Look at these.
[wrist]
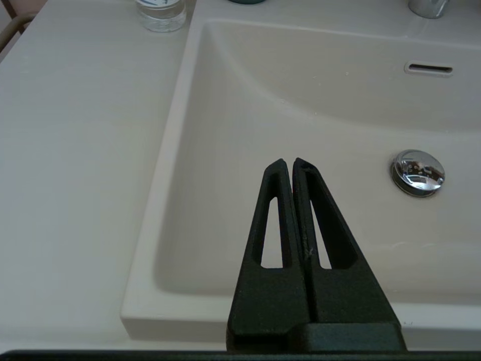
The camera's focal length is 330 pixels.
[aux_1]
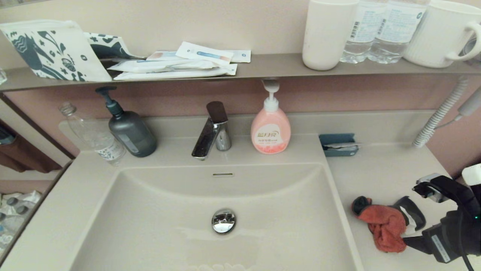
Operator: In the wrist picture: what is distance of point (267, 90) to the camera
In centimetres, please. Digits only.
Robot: 43.6
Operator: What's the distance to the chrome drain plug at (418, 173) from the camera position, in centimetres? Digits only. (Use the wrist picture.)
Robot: 41.0
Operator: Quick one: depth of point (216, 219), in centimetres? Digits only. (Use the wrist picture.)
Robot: 32.9
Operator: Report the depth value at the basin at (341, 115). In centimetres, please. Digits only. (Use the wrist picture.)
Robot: 45.6
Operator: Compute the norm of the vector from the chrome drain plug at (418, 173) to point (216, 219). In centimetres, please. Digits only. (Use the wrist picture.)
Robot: 27.6
